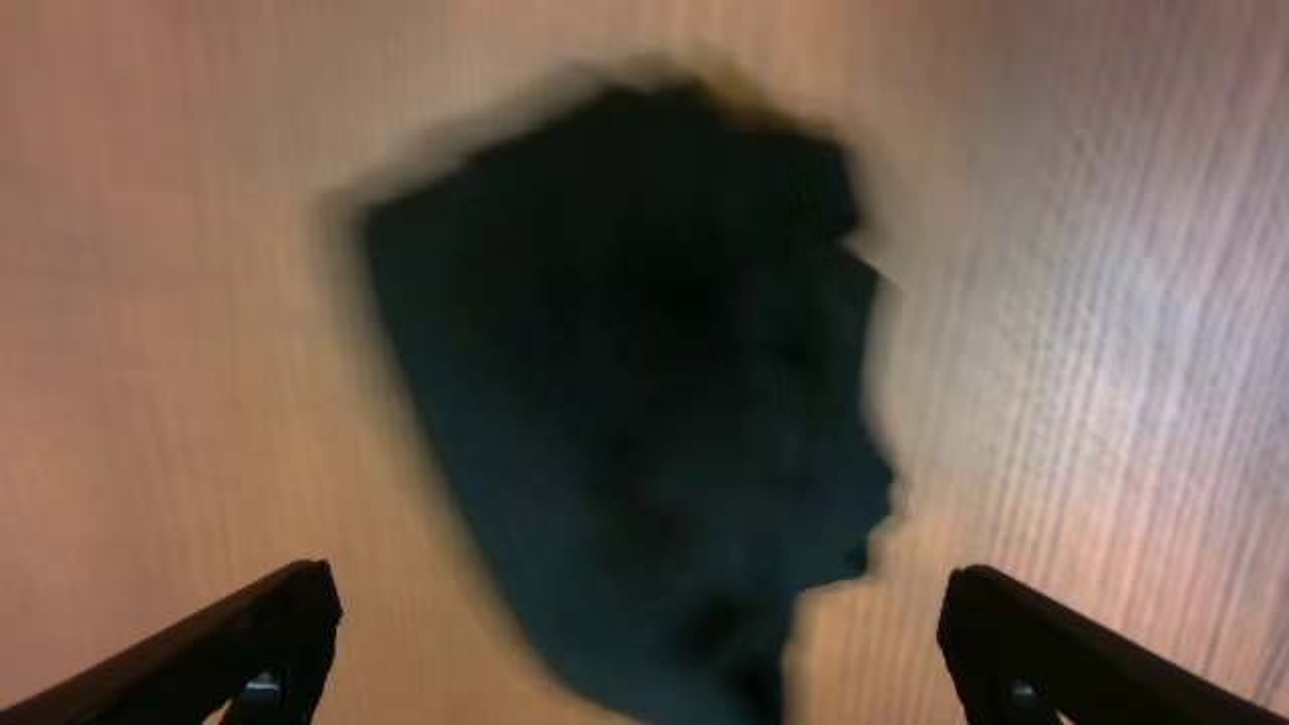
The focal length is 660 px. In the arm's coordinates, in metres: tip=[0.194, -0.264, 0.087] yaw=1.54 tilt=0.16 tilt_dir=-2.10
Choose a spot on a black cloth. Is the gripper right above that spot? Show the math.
Black cloth: pixel (625, 291)
Where the gripper would land: (684, 383)
Error right in the image ≈ -0.018 m
Error up in the image ≈ 0.021 m
Image right, in the arm's axes = (cos(yaw), sin(yaw)) = (cos(1.54), sin(1.54)) = (0.031, 1.000)
Image up, in the arm's axes = (-sin(yaw), cos(yaw)) = (-1.000, 0.031)
Move = error right * image right + error up * image up = -0.018 * (0.031, 1.000) + 0.021 * (-1.000, 0.031) = (-0.022, -0.017) m
New position = tip + move = (0.194, -0.264) + (-0.022, -0.017) = (0.172, -0.281) m
Distance to move = sqrt((-0.022)^2 + (-0.017)^2) = 0.028 m
Lined up (within 0.02 m)? 0.028 >= 0.02, so no
